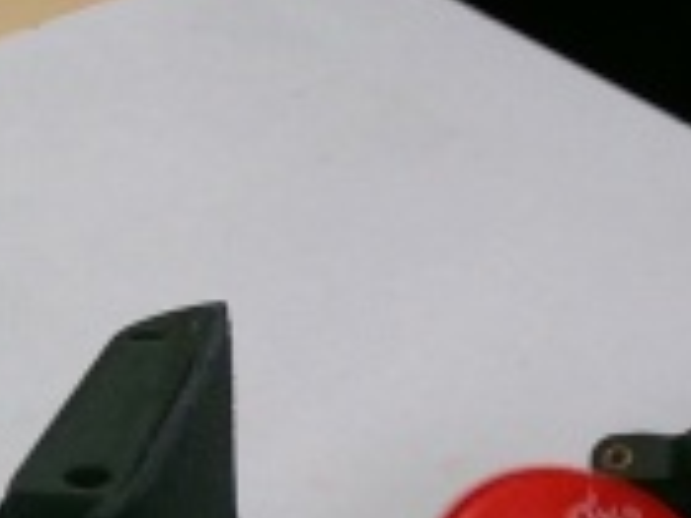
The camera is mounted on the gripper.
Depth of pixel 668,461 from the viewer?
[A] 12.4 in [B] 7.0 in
B

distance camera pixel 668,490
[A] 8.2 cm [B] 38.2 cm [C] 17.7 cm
C

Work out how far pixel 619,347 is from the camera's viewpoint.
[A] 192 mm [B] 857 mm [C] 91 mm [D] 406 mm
D

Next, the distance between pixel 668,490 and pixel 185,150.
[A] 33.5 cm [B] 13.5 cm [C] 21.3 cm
A

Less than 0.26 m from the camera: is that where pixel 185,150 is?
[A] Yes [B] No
B

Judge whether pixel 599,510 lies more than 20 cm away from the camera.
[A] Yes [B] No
B

